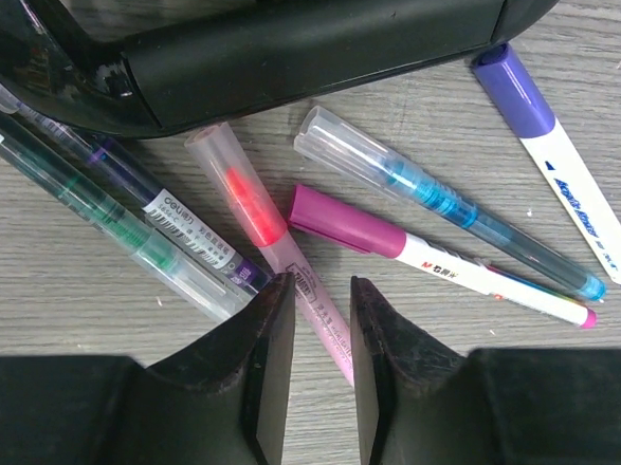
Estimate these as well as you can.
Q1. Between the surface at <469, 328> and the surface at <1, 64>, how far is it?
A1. 17.5 centimetres.

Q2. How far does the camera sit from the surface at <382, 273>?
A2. 16.7 centimetres.

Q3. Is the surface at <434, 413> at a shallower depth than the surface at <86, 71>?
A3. Yes.

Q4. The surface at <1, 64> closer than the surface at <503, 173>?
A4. Yes.

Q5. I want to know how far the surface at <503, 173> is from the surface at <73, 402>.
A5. 15.1 centimetres.

